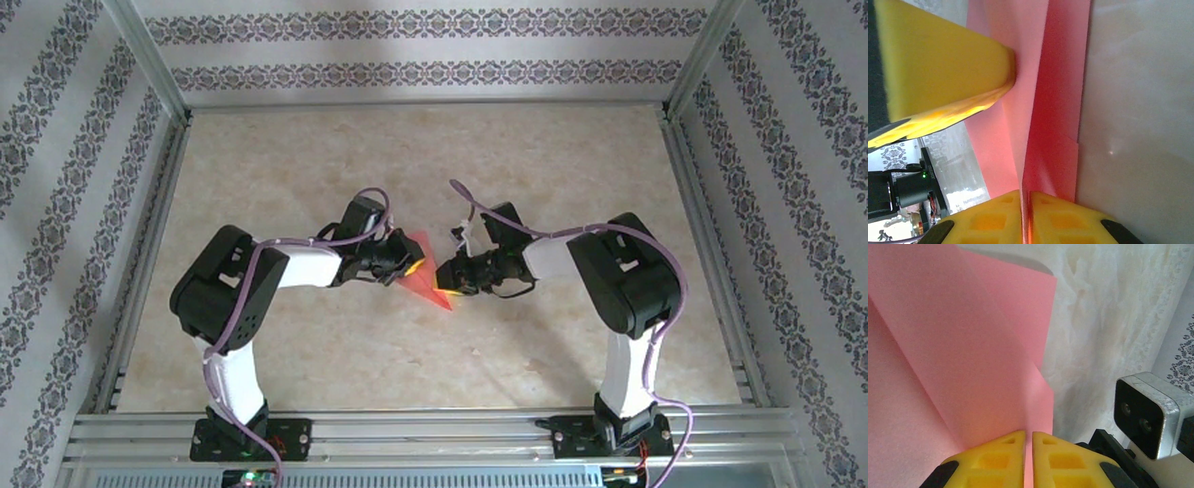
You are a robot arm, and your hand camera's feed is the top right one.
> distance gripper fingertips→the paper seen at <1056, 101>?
4.7 cm
